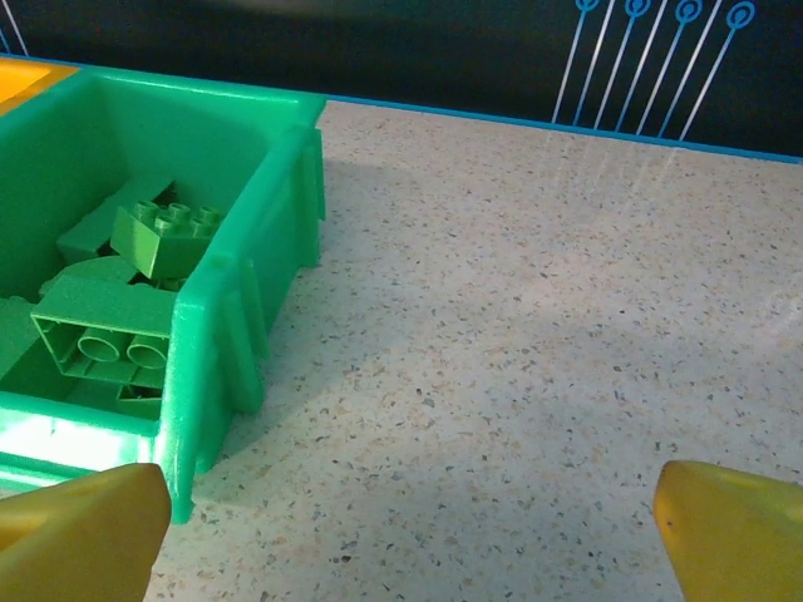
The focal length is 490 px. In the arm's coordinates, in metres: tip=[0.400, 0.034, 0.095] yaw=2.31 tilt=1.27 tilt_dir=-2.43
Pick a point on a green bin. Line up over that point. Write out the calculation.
Green bin: at (240, 315)
Where the gripper would land: below the picture
Error right in the picture ≈ -0.050 m
Error up in the picture ≈ 0.064 m
Picture right, in the arm's axes = (cos(yaw), sin(yaw)) = (cos(2.31), sin(2.31)) = (-0.674, 0.739)
Picture up, in the arm's axes = (-sin(yaw), cos(yaw)) = (-0.739, -0.674)
Move = error right × picture right + error up × picture up = -0.050 × (-0.674, 0.739) + 0.064 × (-0.739, -0.674) = (-0.014, -0.080) m
Target = tip + move = (0.400, 0.034) + (-0.014, -0.080) = (0.386, -0.046) m
Distance to move = √((-0.014)² + (-0.080)²) = 0.081 m
Already lined up (within 0.02 m)? 0.081 ≥ 0.02, so no
